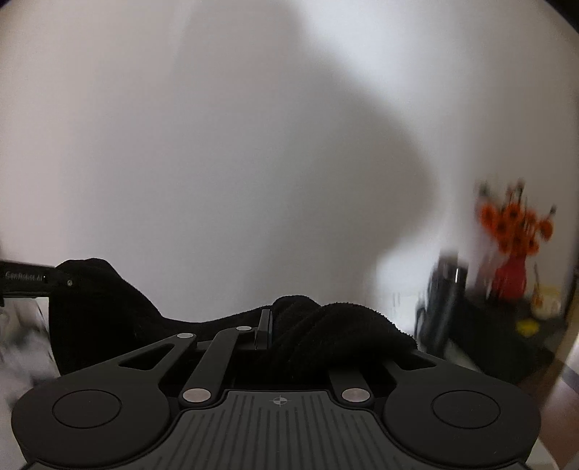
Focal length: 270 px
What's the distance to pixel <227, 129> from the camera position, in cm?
It's about 46.9 centimeters away.
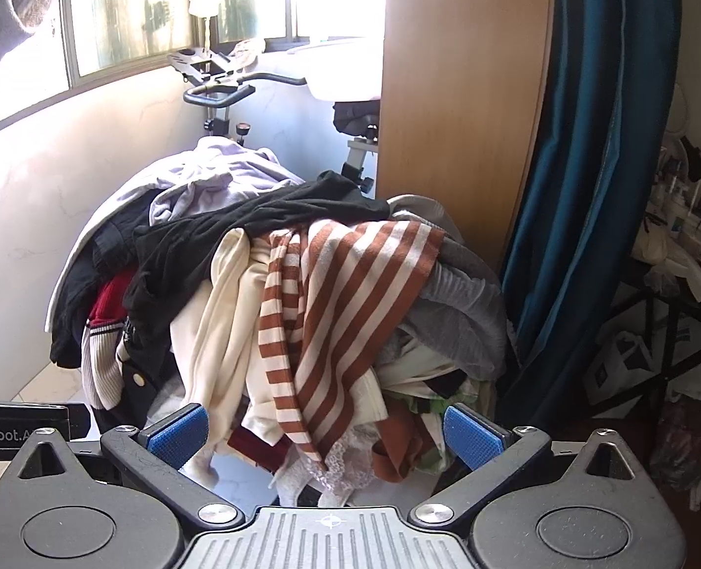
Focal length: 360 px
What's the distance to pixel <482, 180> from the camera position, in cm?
It's about 68.0 centimeters away.
